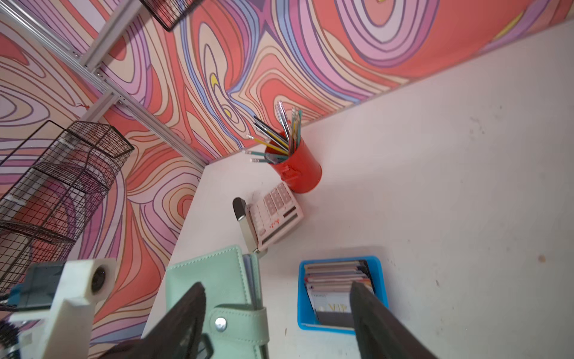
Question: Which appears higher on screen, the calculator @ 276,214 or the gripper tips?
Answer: the calculator @ 276,214

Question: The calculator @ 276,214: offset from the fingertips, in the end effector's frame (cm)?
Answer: 0.8 cm to the right, 18.9 cm down, 31.7 cm forward

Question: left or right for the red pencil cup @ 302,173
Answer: right

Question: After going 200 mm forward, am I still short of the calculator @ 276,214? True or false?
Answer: true

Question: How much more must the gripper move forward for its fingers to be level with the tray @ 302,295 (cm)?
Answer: roughly 15.2 cm

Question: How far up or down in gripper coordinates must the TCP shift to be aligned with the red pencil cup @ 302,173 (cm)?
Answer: 10.0 cm down

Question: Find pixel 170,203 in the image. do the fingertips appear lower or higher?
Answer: lower

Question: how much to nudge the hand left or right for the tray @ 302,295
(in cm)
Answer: 4.9 cm to the right

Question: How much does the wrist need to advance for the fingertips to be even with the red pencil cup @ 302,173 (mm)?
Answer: roughly 333 mm

